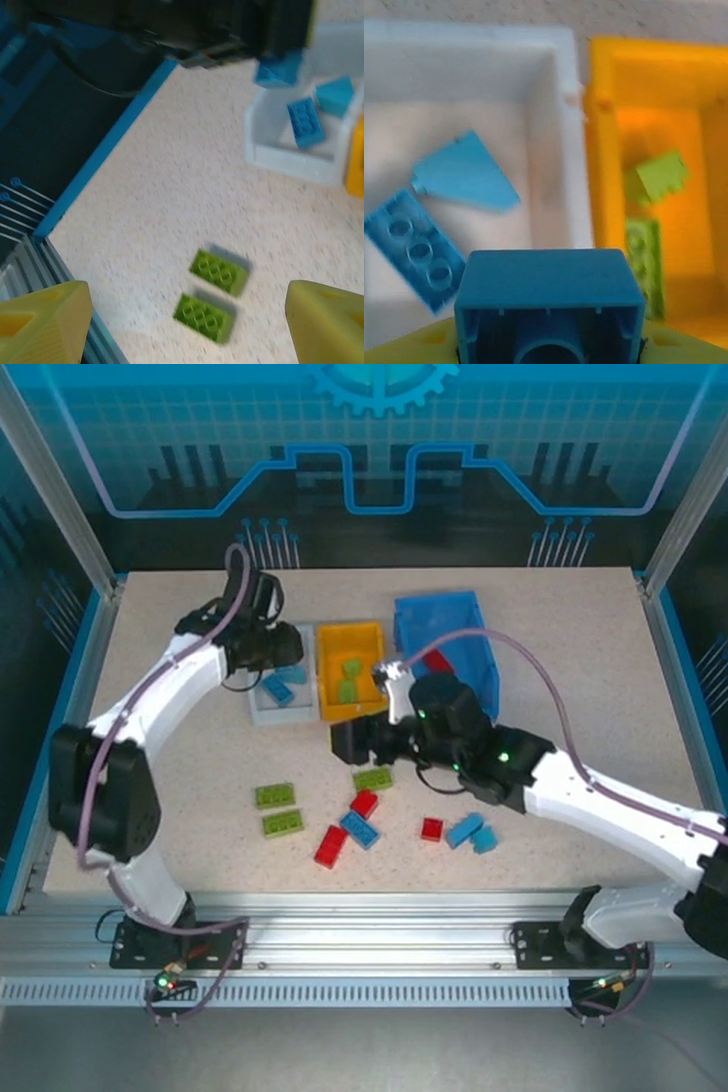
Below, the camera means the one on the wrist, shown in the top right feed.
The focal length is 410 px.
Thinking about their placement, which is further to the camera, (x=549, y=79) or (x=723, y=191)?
(x=723, y=191)

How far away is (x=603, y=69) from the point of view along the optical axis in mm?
195

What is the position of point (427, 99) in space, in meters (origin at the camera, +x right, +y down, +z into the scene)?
(-0.071, -0.049, 0.245)

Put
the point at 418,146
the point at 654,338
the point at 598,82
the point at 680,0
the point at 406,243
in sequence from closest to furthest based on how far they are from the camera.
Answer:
the point at 654,338, the point at 598,82, the point at 406,243, the point at 418,146, the point at 680,0

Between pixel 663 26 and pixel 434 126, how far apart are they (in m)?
0.18

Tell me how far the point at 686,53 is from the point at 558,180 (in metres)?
0.09

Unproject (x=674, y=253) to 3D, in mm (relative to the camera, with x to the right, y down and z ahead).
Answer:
(85, 47, 273)

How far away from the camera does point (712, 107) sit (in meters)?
0.28

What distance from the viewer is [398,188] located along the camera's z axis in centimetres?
23.8

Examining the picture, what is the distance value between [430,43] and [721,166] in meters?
0.20

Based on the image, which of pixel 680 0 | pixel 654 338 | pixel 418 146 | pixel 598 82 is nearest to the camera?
pixel 654 338

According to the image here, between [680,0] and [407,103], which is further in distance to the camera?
[680,0]

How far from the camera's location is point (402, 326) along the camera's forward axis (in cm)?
22.9

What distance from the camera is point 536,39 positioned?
18.9 cm

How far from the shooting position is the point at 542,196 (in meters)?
0.23

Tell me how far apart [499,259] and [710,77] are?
0.20 meters

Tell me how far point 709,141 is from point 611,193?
0.432 feet

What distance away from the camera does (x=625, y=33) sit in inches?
11.46

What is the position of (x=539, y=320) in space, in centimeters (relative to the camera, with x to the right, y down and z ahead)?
(-0.1, 2.5, 7.2)

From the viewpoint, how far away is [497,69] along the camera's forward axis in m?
0.21

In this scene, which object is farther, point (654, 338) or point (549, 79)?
point (549, 79)

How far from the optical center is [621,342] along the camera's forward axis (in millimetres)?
72

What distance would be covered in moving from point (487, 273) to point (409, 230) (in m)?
0.15
